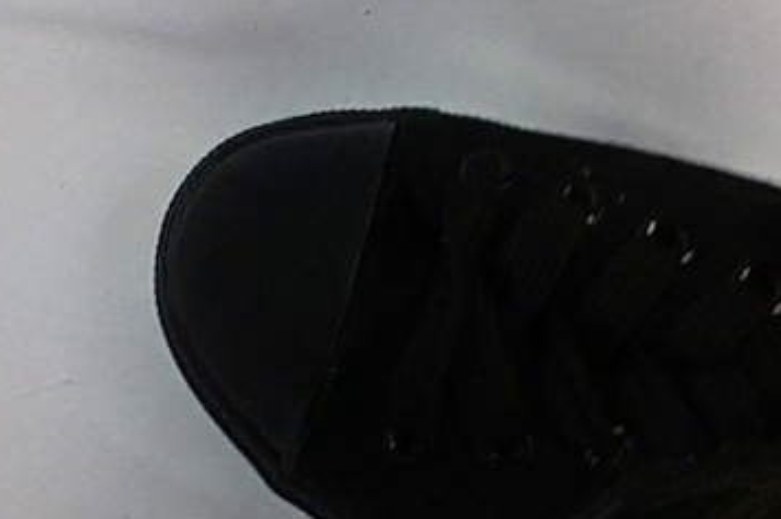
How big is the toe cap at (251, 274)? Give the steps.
Actual size ≈ 5.8 cm
Edge pixels: (213, 409), (295, 126)
Size in pixels = √((295 - 213)² + (409 - 126)²) = 295 px
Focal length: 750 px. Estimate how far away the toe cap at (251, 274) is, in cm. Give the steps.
Depth = focal length · actual size / size in pixels = 750 · 5.8 / 295 = 14.7 cm
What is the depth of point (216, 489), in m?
0.169
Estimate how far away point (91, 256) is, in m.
0.195
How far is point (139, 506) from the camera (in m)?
0.173
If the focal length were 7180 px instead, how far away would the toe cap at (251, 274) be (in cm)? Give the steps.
Depth = focal length · actual size / size in pixels = 7180 · 5.8 / 295 = 141.2 cm
